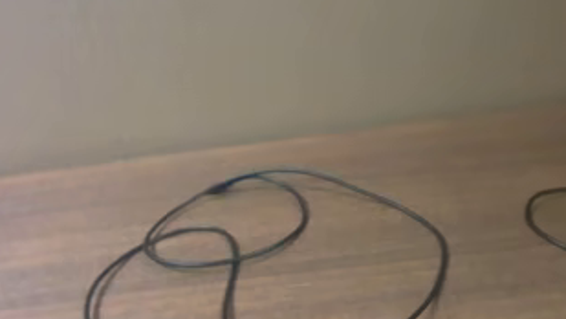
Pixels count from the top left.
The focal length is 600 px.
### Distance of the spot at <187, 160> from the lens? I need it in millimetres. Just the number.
639

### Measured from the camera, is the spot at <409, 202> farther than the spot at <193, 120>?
No.

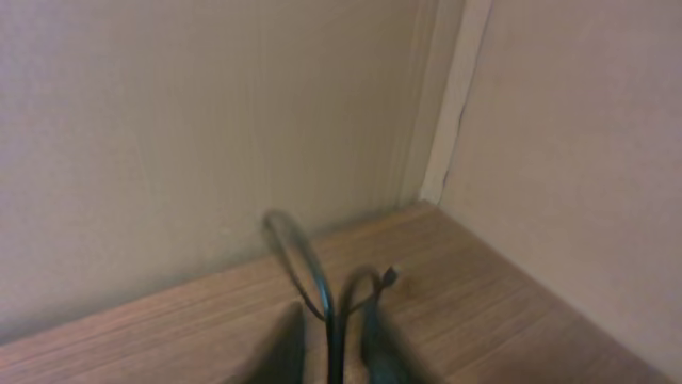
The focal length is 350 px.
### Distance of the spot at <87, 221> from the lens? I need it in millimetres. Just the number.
253

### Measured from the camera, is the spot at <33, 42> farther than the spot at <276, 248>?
No.

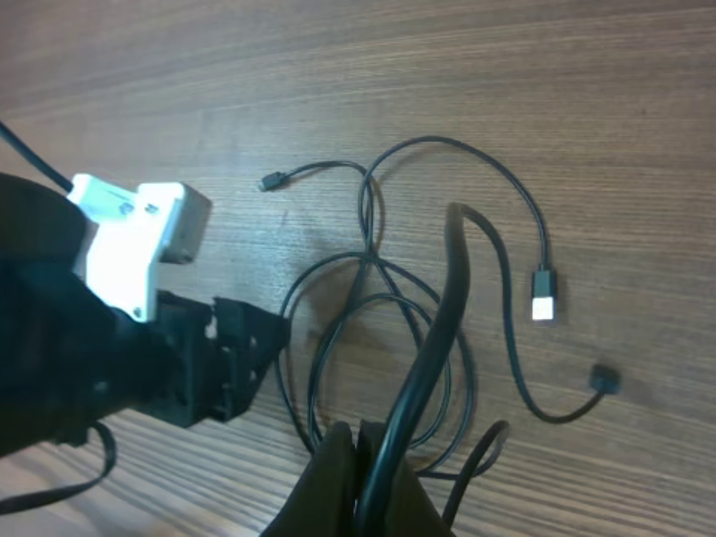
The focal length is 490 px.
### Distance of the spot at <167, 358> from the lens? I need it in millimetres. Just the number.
255

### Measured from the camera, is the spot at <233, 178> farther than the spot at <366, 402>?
Yes.

